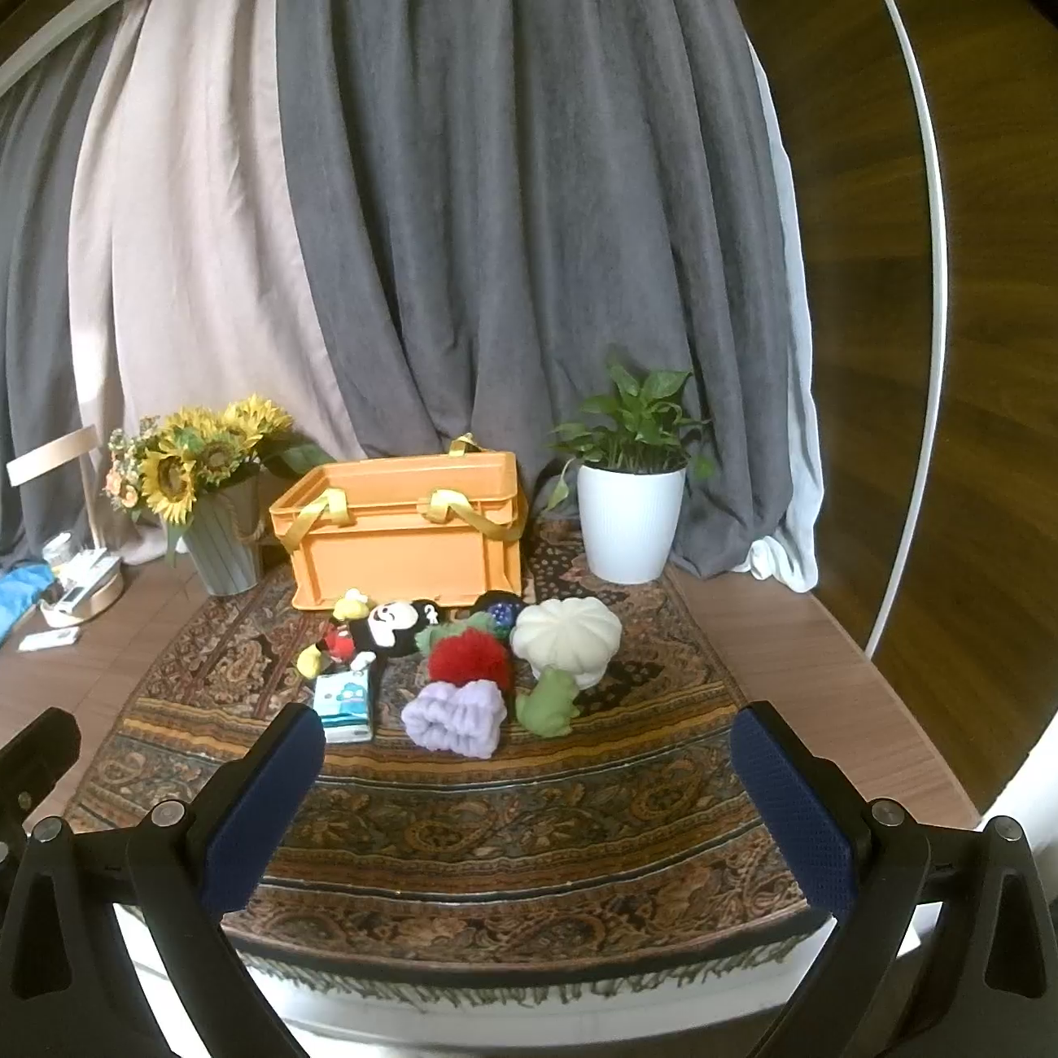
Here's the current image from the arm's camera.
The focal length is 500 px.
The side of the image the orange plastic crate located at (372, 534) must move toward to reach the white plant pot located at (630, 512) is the right.
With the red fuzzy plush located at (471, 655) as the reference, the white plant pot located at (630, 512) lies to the right in the picture.
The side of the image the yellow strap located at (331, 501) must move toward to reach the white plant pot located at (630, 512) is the right.
